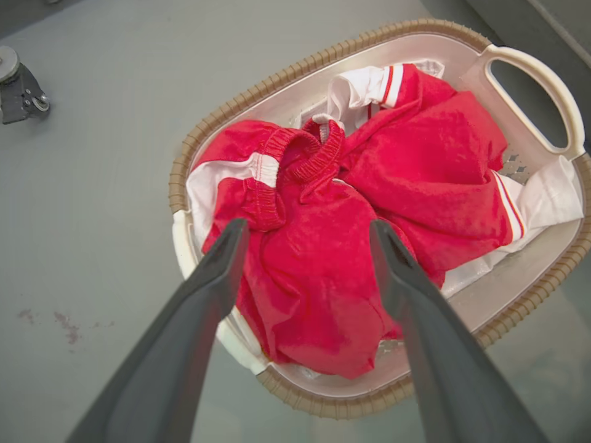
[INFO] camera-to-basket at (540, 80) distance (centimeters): 22.2
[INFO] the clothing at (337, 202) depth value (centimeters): 23.5
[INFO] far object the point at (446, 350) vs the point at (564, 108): point at (564, 108)
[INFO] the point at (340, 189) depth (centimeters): 24.4
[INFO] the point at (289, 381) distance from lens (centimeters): 19.4
